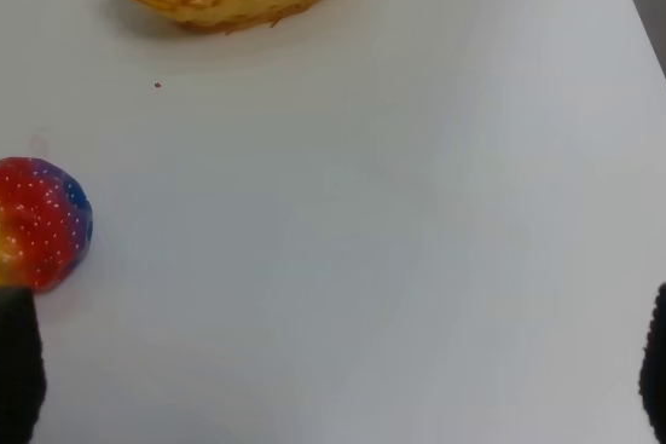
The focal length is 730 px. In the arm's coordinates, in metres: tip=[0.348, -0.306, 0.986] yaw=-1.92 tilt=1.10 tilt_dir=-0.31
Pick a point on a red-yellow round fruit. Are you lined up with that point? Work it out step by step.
Red-yellow round fruit: at (21, 222)
Where the gripper would land if it went straight down: below the picture
Gap right in the picture ≈ -0.151 m
Gap up in the picture ≈ 0.142 m
Picture right, in the arm's axes = (cos(yaw), sin(yaw)) = (cos(-1.92), sin(-1.92)) = (-0.342, -0.940)
Picture up, in the arm's axes = (-sin(yaw), cos(yaw)) = (0.940, -0.342)
Move = gap right × picture right + gap up × picture up = -0.151 × (-0.342, -0.940) + 0.142 × (0.940, -0.342) = (0.185, 0.093) m
Target = tip + move = (0.348, -0.306) + (0.185, 0.093) = (0.533, -0.213) m
Distance to move = √(0.185² + 0.093²) = 0.207 m
Lined up (within 0.02 m)? 0.207 ≥ 0.02, so no
